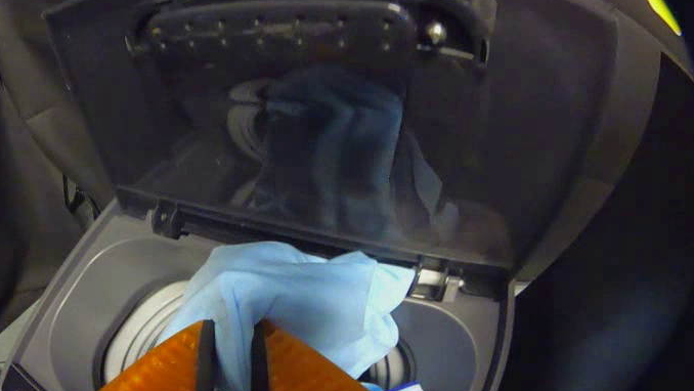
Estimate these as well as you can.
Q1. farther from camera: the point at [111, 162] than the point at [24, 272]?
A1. No.

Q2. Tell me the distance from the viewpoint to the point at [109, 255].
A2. 22.3 cm.

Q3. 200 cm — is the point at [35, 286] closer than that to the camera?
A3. Yes.

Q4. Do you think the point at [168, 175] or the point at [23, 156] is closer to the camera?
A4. The point at [168, 175].

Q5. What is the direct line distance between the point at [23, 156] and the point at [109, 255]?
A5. 75.3 cm.

